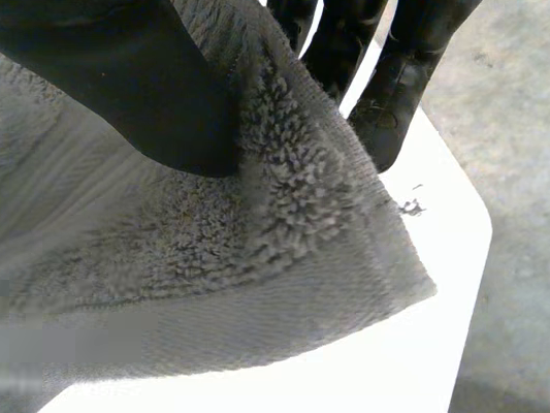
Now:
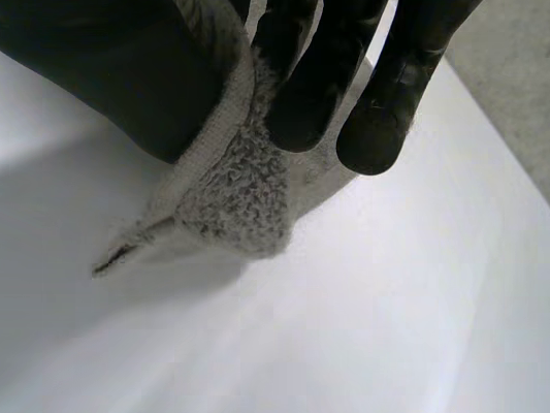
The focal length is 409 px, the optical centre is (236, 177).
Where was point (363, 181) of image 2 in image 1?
hidden
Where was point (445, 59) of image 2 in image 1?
hidden
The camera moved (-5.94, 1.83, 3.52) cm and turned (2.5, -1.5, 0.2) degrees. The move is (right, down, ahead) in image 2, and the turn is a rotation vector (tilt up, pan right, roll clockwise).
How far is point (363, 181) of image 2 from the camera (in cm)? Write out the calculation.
Same point in image 1: hidden, so can't triangulate
Estimated depth: about 32.2 cm
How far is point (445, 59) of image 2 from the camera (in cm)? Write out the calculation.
Same point in image 1: hidden, so can't triangulate
Estimated depth: about 60.2 cm
